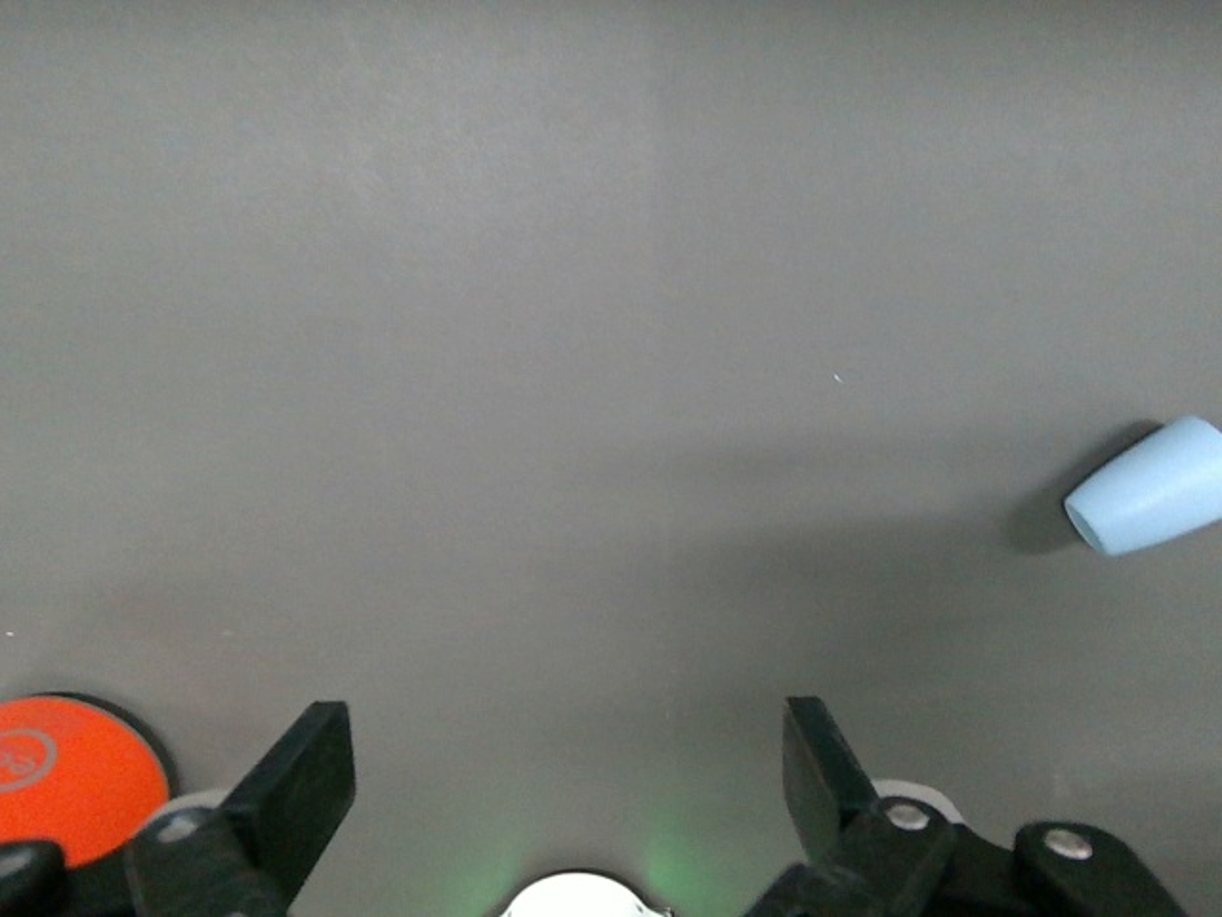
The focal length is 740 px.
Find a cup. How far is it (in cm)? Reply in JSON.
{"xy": [1150, 490], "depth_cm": 53.1}
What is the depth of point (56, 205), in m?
0.536
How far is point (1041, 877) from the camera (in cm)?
9.2
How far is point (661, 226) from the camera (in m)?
0.544
